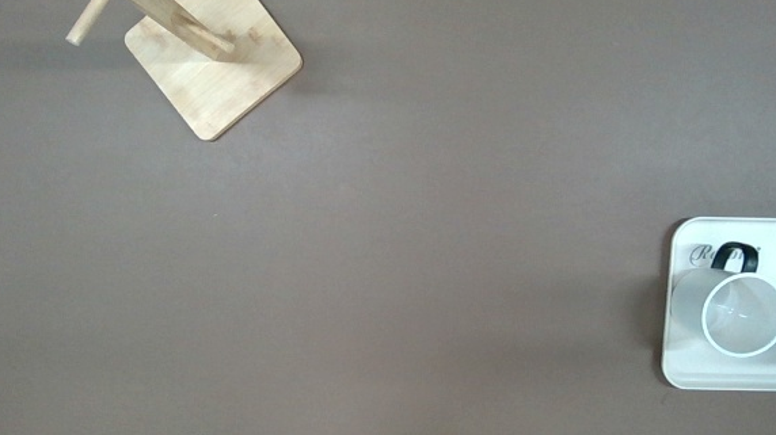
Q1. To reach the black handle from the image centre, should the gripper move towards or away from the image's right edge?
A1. towards

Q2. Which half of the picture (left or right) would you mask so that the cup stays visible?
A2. left

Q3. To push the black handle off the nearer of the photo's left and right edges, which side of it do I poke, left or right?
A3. left

